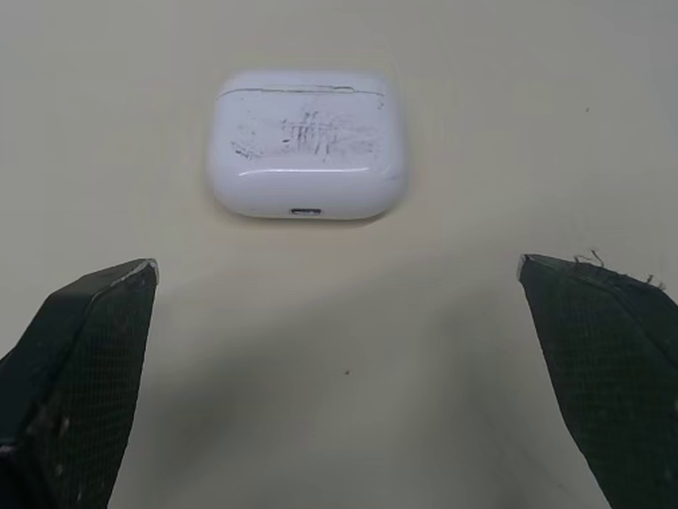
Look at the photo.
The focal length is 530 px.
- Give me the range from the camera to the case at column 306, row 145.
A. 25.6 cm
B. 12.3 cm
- B
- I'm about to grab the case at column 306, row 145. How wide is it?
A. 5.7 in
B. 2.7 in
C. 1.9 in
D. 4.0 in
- C
